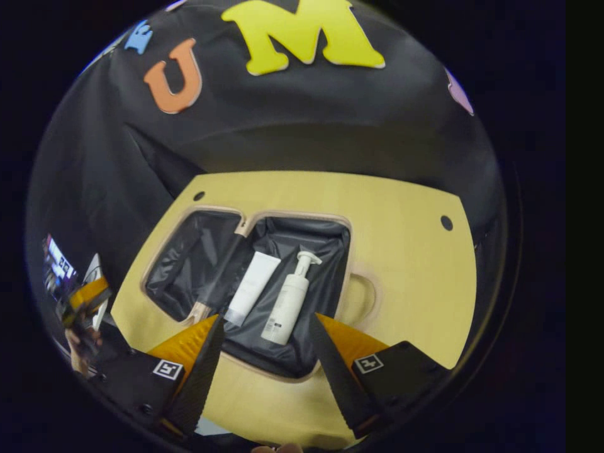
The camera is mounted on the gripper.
Is point (184,141) nearer to the camera than point (121,212), or the other way round? Answer in a sentence.

Looking at point (121,212) and point (184,141), what sits nearer the lens is point (184,141).

Is point (316,250) nearer to the camera than point (161,160), or the other way round? Answer in a sentence.

Looking at point (161,160) and point (316,250), what sits nearer the lens is point (316,250).

Estimate how far point (174,193) lies from point (121,212) in the physical scene. Answer in a sentence.

Going straight from point (121,212) to point (174,193) covers 31.5 cm.

Tell me the distance from the viewpoint to point (174,193). Answer in a sentence.

Point (174,193) lies at roughly 72.4 cm from the camera.

How far does point (148,197) lie from the point of view of this shot? Answer in a sentence.

From where the picture was taken, point (148,197) is about 69.0 cm away.

